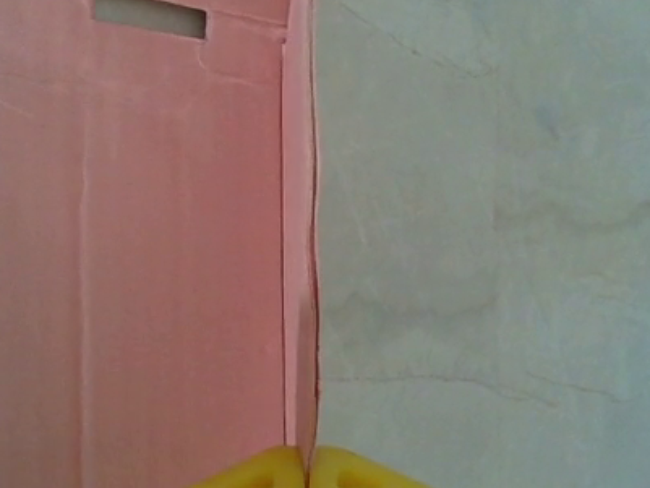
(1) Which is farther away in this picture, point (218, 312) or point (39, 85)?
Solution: point (218, 312)
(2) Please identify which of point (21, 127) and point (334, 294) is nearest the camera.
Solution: point (21, 127)
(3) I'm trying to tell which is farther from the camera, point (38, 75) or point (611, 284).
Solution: point (611, 284)
